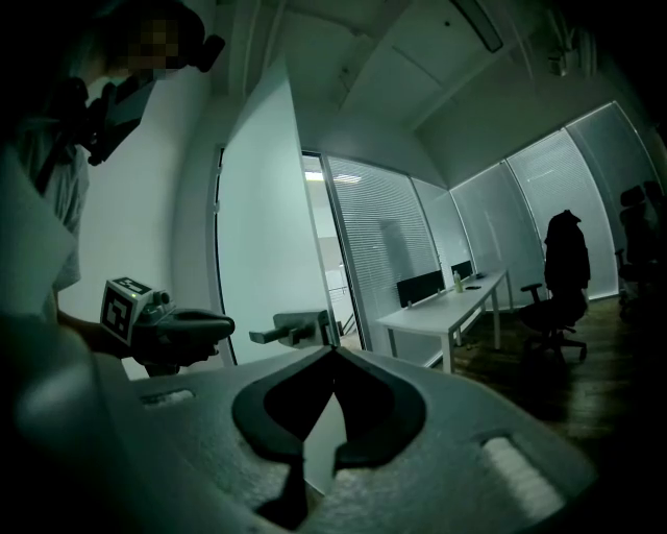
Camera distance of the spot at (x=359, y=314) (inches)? I'd say 44.1 inches.
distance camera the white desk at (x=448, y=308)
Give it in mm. Maybe 940 millimetres.
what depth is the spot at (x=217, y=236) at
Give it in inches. It's 32.7 inches away.
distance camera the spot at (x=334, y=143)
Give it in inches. It's roughly 53.1 inches from the lens.
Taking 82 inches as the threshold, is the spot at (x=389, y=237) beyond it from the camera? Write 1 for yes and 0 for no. 0
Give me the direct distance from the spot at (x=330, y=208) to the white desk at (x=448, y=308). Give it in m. Approximately 1.165 metres.
